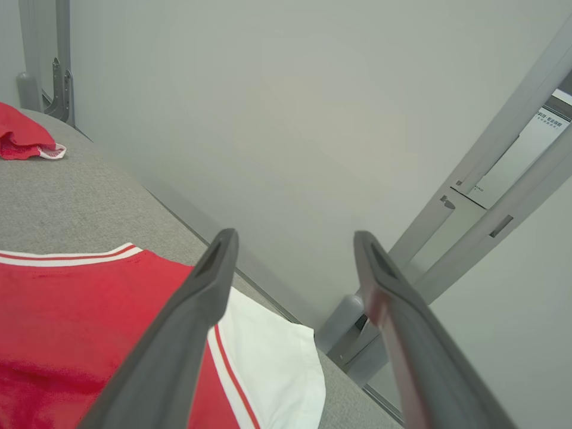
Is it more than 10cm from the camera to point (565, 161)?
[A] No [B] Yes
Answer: B
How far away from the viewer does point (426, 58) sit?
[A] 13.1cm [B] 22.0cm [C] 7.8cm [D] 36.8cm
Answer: D
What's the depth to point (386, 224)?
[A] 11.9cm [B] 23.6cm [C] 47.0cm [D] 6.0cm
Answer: C
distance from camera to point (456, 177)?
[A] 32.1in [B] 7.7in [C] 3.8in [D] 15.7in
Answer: D
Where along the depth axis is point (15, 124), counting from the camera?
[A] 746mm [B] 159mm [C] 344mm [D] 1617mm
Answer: C
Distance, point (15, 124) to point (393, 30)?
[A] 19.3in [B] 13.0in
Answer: A
